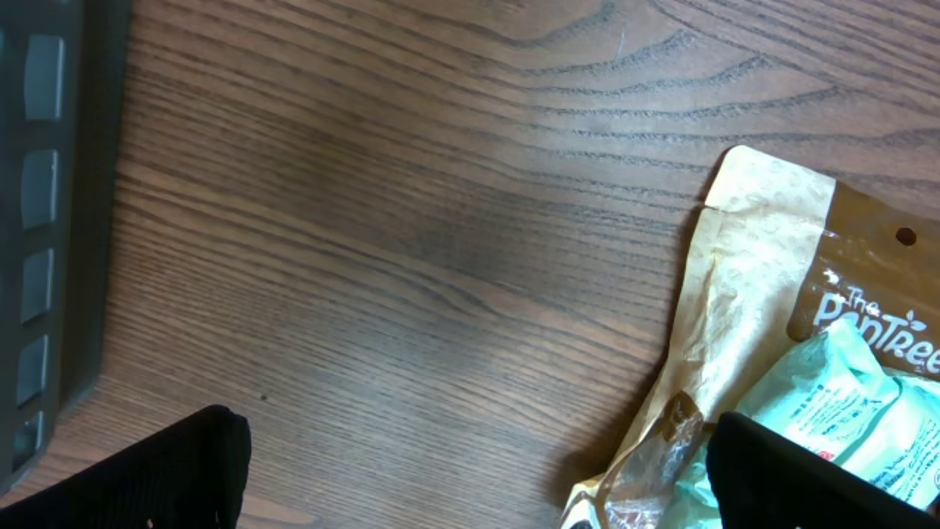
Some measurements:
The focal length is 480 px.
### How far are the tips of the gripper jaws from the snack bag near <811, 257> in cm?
About 16.9 cm.

